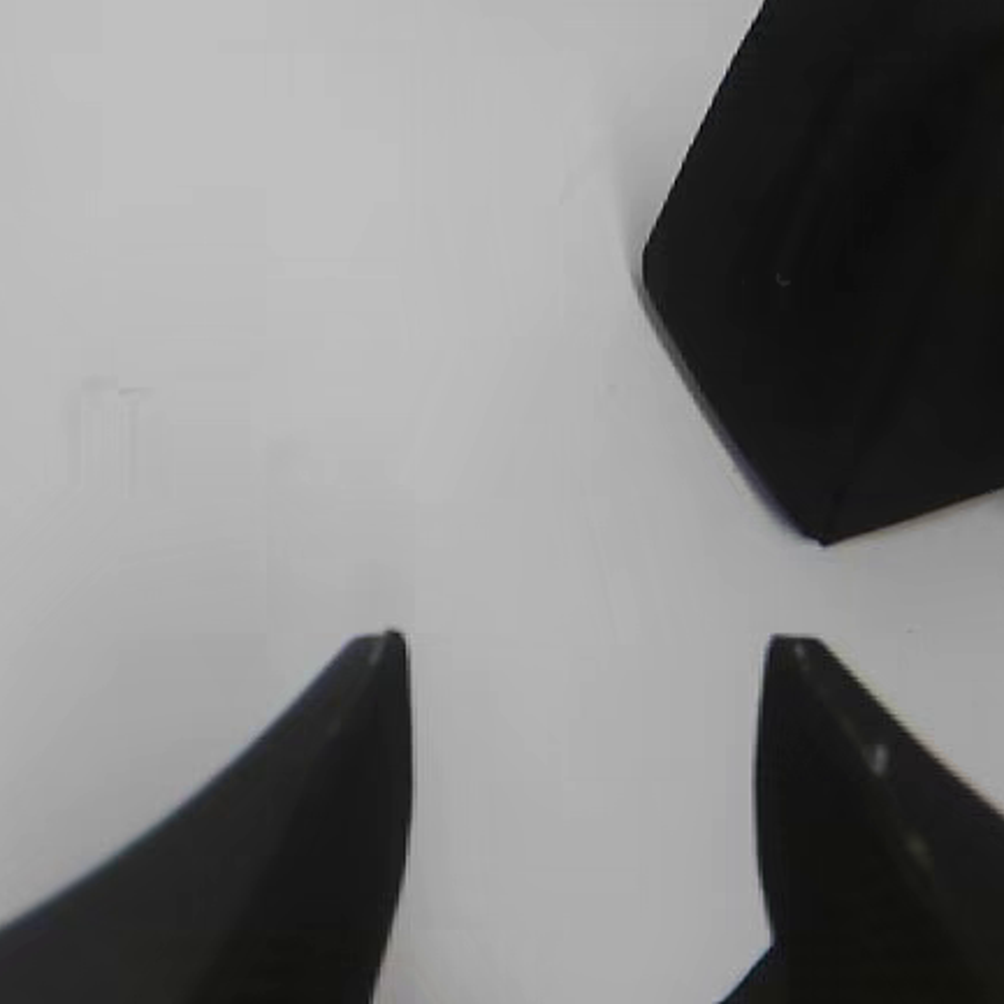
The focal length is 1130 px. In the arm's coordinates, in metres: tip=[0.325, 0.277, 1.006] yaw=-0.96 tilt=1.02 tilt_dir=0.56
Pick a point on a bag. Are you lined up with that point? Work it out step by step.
Bag: pixel (912, 237)
Spot straight below the gripper: below the image
Offset right in the image: about 0.097 m
Offset up in the image: about 0.179 m
Image right, in the arm's axes = (cos(yaw), sin(yaw)) = (cos(-0.96), sin(-0.96)) = (0.574, -0.819)
Image up, in the arm's axes = (-sin(yaw), cos(yaw)) = (0.819, 0.574)
Move = offset right * image right + offset up * image up = 0.097 * (0.574, -0.819) + 0.179 * (0.819, 0.574) = (0.202, 0.023) m
Goal = tip + move = (0.325, 0.277) + (0.202, 0.023) = (0.527, 0.300) m
Distance to move = sqrt(0.202^2 + 0.023^2) = 0.203 m
Lined up (within 0.02 m)? 0.203 >= 0.02, so no
